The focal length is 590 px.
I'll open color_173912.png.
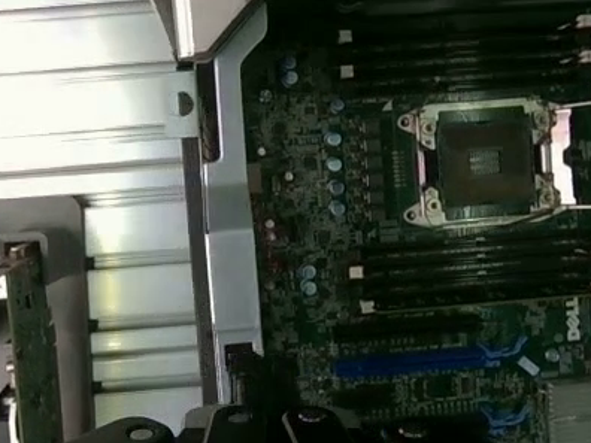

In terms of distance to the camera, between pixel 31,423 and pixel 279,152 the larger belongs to pixel 279,152.
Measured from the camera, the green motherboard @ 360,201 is 14.1 inches away.
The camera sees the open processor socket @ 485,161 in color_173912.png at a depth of 14.4 inches.
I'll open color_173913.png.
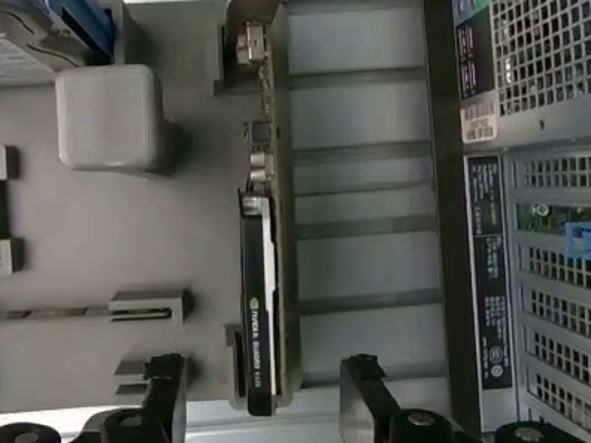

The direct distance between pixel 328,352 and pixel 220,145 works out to 5.0 inches.
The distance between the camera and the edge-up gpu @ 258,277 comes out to 9.2 inches.
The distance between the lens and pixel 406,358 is 12.9 inches.
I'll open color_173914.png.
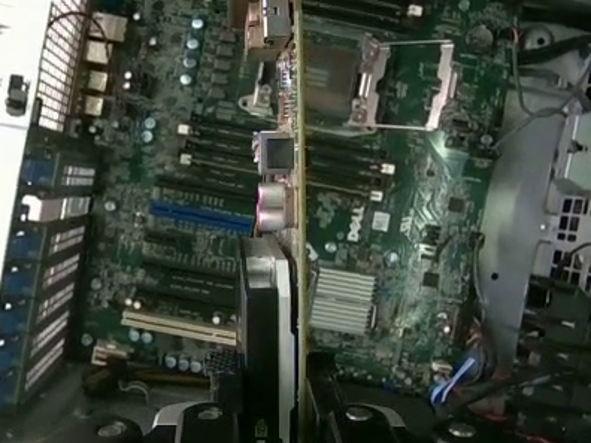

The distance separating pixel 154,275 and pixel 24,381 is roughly 4.9 inches.
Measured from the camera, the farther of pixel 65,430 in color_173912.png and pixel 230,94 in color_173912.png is pixel 65,430 in color_173912.png.
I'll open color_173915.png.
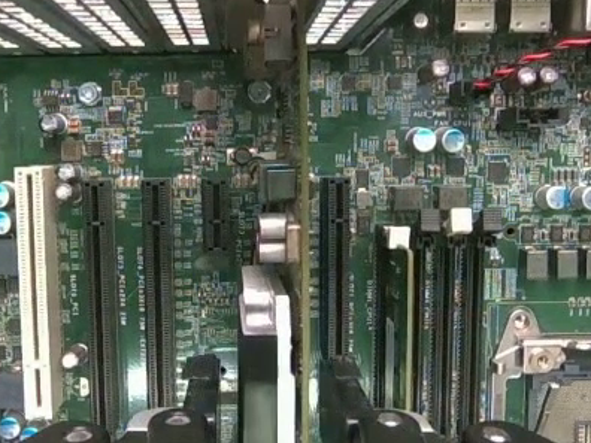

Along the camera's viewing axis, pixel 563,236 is 8.6 inches out.
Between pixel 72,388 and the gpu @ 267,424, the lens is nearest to the gpu @ 267,424.
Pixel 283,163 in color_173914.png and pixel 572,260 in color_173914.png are 14.3 inches apart.
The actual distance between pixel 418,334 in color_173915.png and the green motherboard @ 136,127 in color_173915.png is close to 4.8 inches.
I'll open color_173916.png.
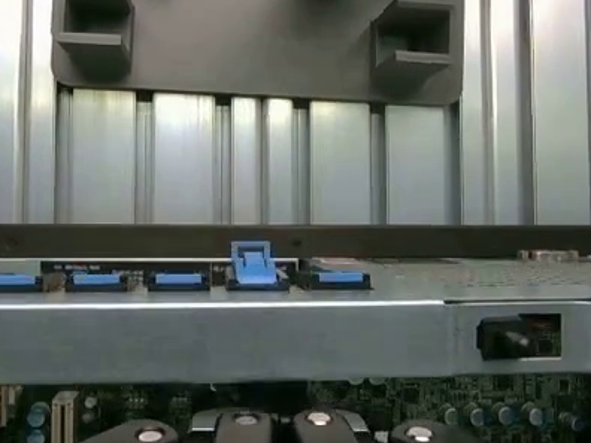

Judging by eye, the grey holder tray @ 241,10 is 11.6 inches from the camera.
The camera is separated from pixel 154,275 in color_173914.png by 16.9 inches.
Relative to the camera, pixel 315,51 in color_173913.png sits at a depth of 12.3 inches.
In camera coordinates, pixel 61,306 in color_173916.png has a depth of 4.8 inches.
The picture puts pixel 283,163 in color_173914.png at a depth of 5.8 inches.
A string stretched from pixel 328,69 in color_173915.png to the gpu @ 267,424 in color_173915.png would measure 4.7 inches.
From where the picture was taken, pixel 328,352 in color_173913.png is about 12.7 inches away.
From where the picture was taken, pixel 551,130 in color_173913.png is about 8.9 inches away.
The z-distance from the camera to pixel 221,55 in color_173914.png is 16.6 inches.
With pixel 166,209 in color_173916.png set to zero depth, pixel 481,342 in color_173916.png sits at -6.2 inches.
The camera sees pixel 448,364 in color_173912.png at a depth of 14.6 inches.
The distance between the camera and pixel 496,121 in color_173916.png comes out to 12.6 inches.
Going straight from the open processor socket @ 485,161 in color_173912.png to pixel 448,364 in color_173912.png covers 4.9 inches.
